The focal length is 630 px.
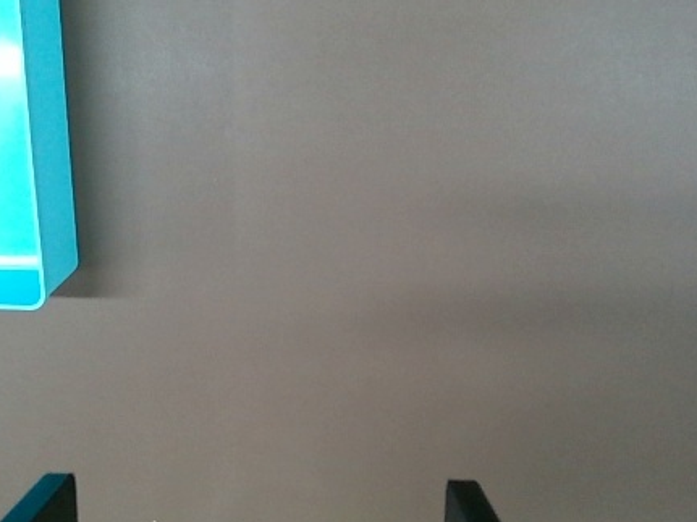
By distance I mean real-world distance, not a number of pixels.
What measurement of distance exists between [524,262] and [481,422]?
0.573ft

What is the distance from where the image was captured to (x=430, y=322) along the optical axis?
0.637m

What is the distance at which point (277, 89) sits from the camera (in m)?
0.583

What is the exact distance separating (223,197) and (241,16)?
0.545ft

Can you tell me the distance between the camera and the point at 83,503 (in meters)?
0.671

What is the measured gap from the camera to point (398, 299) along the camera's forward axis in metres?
0.631

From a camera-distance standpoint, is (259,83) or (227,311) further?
(227,311)

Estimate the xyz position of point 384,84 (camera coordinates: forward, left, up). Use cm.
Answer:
(58.6, -3.2, 16.2)

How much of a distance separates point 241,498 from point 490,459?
27.3 cm

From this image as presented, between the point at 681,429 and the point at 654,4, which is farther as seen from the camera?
the point at 681,429

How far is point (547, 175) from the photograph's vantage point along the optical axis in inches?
23.98

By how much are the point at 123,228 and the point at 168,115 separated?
12.0 cm

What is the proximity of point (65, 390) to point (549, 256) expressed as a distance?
515 mm

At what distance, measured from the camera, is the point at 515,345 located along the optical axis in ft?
2.117

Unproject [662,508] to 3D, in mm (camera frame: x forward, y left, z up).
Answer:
(692, -338, -268)

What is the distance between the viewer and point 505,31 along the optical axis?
57.9 cm

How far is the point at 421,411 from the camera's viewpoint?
65.8 cm

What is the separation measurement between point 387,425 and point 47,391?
1.191 ft

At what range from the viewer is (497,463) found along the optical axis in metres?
0.674

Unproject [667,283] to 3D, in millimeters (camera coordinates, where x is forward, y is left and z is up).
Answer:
(636, -312, -23)

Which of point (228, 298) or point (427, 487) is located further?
point (427, 487)
